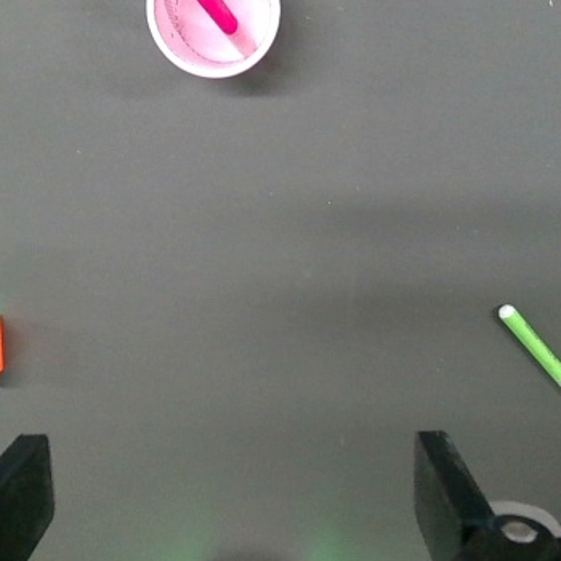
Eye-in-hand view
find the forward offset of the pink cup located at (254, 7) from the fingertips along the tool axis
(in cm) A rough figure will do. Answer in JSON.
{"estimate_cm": 36}
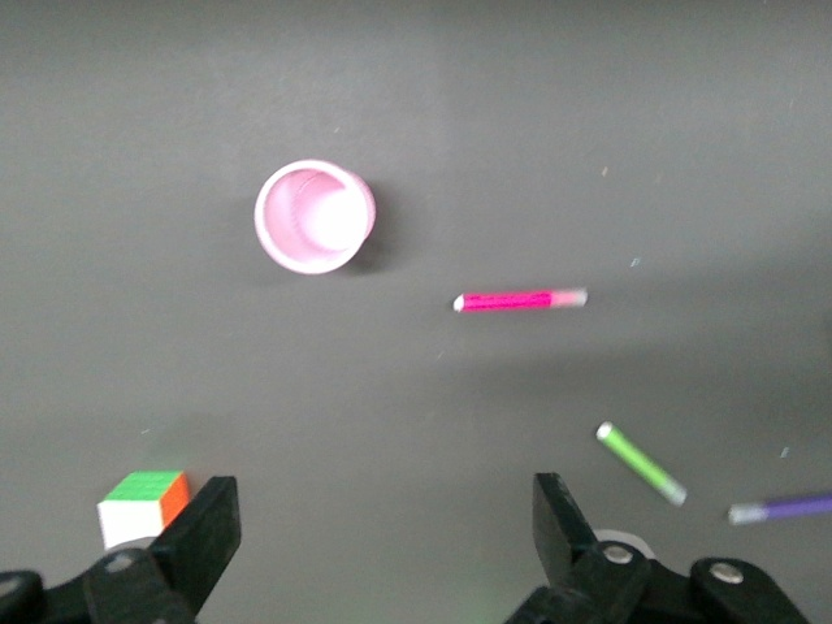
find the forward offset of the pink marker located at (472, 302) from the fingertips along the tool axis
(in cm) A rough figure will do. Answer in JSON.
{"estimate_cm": 36}
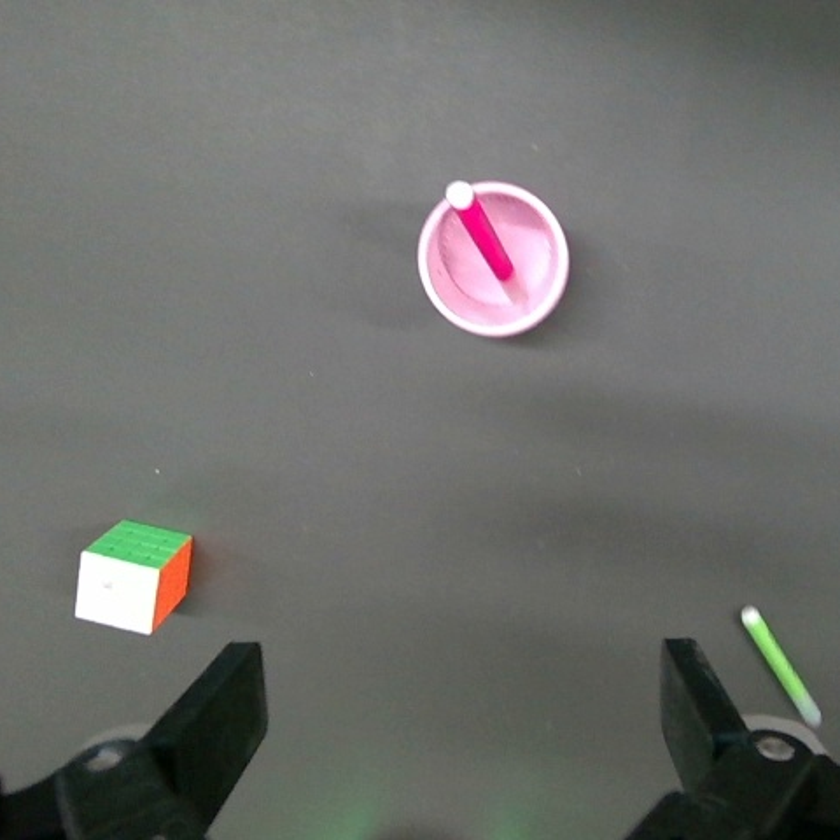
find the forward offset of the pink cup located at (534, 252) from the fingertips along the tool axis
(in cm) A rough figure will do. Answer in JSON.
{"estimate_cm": 35}
